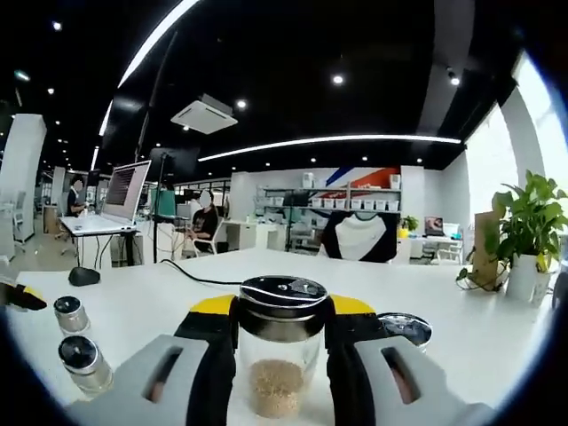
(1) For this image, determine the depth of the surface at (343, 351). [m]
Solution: 0.053 meters
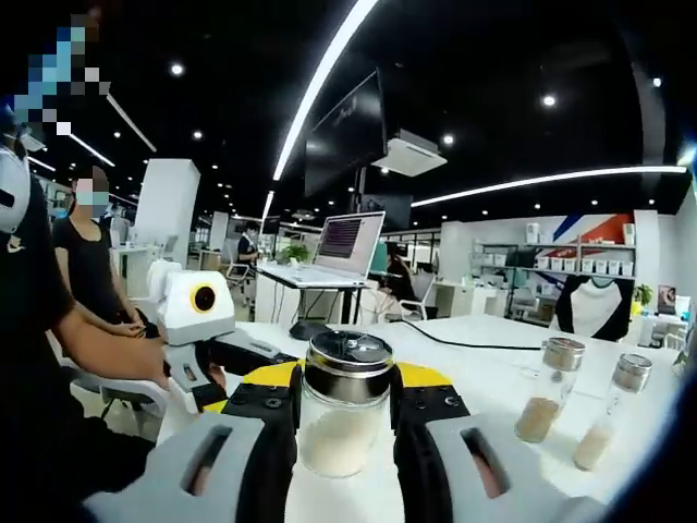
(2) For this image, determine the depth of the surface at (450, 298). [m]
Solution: 3.463 meters
